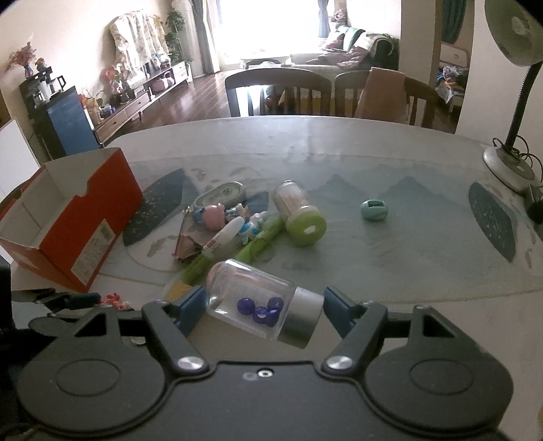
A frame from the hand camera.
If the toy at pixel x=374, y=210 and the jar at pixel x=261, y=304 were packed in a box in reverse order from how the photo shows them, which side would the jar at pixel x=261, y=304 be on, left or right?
Right
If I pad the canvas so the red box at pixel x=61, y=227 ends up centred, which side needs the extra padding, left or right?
Left
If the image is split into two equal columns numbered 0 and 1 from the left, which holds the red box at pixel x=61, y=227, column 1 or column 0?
Column 0
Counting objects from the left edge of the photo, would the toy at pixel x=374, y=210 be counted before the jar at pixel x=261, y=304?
No
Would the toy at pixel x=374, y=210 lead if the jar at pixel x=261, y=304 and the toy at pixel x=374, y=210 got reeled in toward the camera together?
No
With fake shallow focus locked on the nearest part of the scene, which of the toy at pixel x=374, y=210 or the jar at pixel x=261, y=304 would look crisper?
The jar
